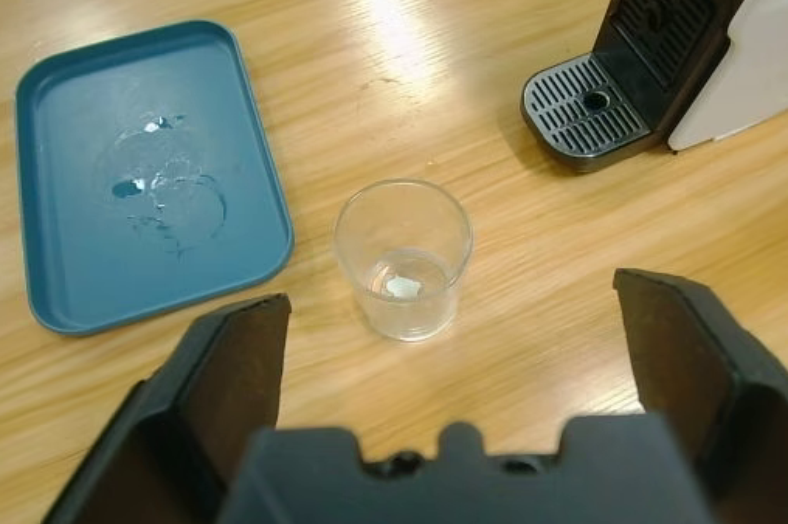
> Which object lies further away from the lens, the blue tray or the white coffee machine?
The blue tray
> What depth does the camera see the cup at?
32.6 centimeters
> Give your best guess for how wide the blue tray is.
17.1 centimeters
